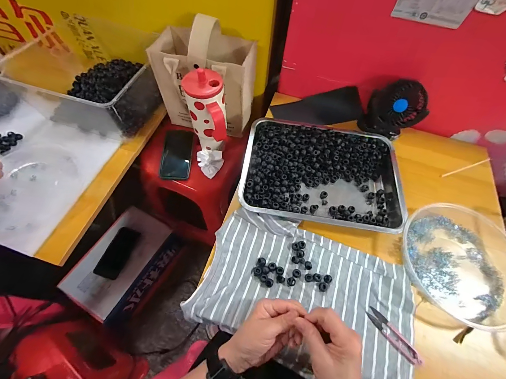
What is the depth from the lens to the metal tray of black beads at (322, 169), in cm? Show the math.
Edges: (242, 165), (402, 188)
True size across the line of sight ≈ 36.7 cm
Apparent size = sqrt((402 - 242)^2 + (188 - 165)^2) = 162 px
Focal length ≈ 230 px
Distance = focal length * true size / apparent size = 230 * 36.7 / 162 = 52.1 cm
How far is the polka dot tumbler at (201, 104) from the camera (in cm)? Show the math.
Edges: (201, 68), (207, 149)
True size across the line of sight ≈ 19.4 cm
Apparent size = sqrt((207 - 201)^2 + (149 - 68)^2) = 81 px
Distance = focal length * true size / apparent size = 230 * 19.4 / 81 = 55.1 cm
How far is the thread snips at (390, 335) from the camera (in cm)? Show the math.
Edges: (369, 307), (421, 363)
True size across the line of sight ≈ 13.1 cm
Apparent size = sqrt((421 - 369)^2 + (363 - 307)^2) = 76 px
Distance = focal length * true size / apparent size = 230 * 13.1 / 76 = 39.6 cm
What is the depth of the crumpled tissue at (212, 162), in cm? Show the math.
Edges: (210, 150), (210, 179)
True size across the line of sight ≈ 7.9 cm
Apparent size = 179 - 150 = 29 px
Distance = focal length * true size / apparent size = 230 * 7.9 / 29 = 62.7 cm
